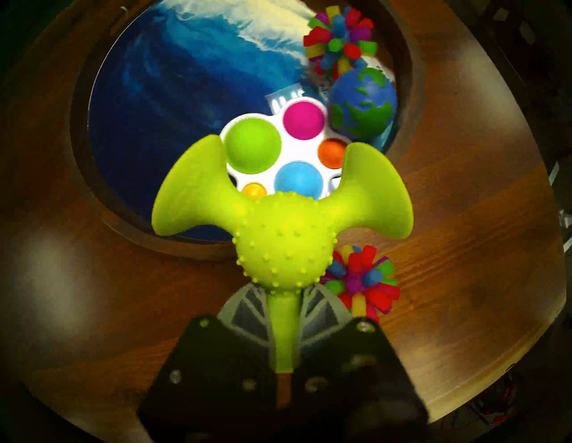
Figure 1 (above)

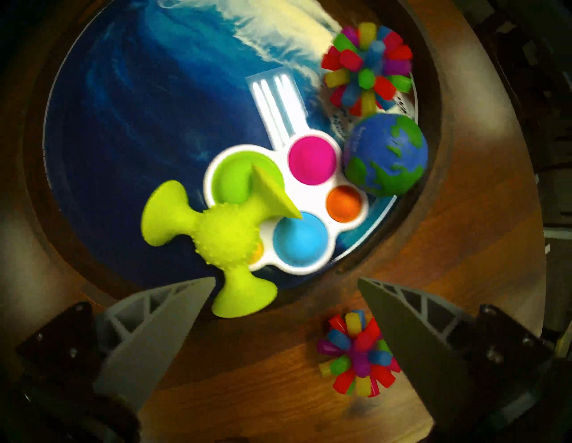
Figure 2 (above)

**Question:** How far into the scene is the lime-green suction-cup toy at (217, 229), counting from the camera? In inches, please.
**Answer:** 5.3 inches

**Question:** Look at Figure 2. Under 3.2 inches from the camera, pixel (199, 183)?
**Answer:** no

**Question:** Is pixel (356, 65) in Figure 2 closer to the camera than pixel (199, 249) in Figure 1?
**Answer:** yes

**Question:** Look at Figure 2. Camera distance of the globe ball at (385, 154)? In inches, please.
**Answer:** 5.5 inches

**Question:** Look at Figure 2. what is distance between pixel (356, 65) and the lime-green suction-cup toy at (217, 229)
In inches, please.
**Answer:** 5.9 inches

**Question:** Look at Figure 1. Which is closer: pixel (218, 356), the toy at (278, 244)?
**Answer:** pixel (218, 356)

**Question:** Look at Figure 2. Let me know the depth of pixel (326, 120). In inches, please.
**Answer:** 7.6 inches

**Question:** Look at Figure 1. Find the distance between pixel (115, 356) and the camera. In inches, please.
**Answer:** 9.2 inches

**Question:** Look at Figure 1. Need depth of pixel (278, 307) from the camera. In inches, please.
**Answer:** 4.2 inches

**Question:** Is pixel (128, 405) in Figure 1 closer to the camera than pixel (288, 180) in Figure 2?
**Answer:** no

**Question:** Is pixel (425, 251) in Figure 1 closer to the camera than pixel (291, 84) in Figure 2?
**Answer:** no

